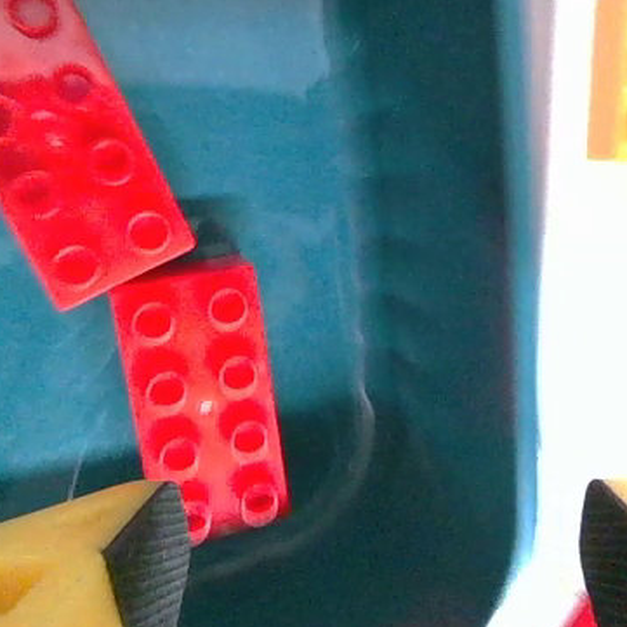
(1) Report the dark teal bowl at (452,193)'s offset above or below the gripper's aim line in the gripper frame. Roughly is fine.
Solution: The up/down offset of the dark teal bowl at (452,193) from the tool axis, in the gripper's frame, is 24 millimetres up.
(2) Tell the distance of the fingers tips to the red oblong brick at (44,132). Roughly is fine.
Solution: The fingertips are 100 millimetres from the red oblong brick at (44,132).
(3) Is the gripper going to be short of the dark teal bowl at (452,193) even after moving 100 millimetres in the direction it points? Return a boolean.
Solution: False
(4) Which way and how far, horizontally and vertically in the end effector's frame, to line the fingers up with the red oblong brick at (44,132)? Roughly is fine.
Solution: The sideways and vertical offset from the gripper's axis to the red oblong brick at (44,132) is 68 millimetres left and 36 millimetres up.
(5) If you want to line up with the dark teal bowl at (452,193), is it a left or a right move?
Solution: Should be right.
